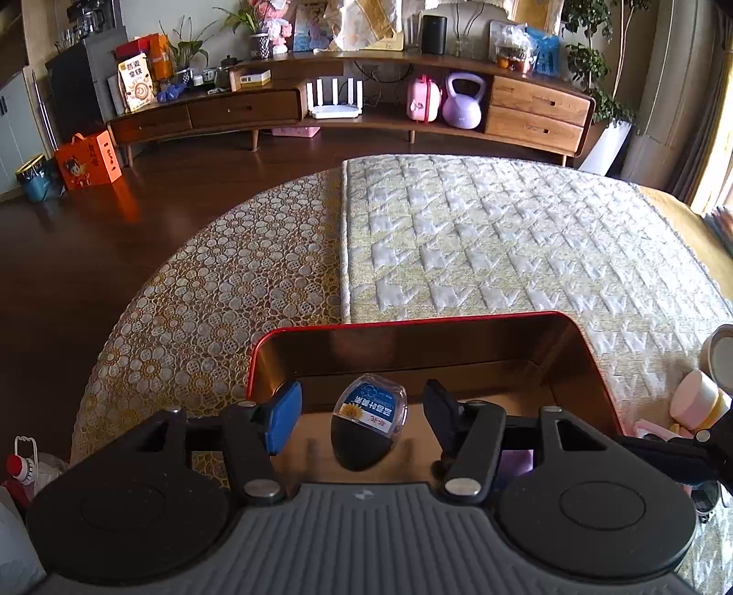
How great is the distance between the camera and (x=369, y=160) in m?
0.41

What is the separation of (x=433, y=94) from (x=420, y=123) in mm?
157

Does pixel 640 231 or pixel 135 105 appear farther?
pixel 135 105

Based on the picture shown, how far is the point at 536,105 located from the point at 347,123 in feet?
2.87

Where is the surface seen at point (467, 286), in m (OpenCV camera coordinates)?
(0.087, -0.016, 0.277)

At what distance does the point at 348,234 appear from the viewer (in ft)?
1.04

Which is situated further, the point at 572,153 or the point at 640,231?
the point at 572,153

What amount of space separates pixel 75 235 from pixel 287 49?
4.571 ft

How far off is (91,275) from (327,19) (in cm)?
151.1

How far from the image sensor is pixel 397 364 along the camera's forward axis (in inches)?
8.11

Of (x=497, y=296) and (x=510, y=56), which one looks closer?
(x=497, y=296)

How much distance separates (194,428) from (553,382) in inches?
8.02

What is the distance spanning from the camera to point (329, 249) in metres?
0.31

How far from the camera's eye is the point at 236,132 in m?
1.71

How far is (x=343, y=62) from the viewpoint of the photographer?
130.5 centimetres

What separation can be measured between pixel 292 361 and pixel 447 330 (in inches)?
3.46

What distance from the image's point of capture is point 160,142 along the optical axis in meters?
1.73

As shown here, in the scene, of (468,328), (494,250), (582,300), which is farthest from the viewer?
(494,250)

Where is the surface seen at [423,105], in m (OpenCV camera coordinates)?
(0.263, -0.874, 1.303)

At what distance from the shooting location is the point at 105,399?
20.4 centimetres

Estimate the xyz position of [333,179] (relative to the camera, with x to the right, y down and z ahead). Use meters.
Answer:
(-0.036, -0.153, 0.400)

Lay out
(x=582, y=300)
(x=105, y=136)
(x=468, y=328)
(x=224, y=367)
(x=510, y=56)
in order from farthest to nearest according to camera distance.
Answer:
(x=105, y=136) → (x=510, y=56) → (x=582, y=300) → (x=224, y=367) → (x=468, y=328)

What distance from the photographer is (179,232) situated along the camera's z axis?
3.804 ft
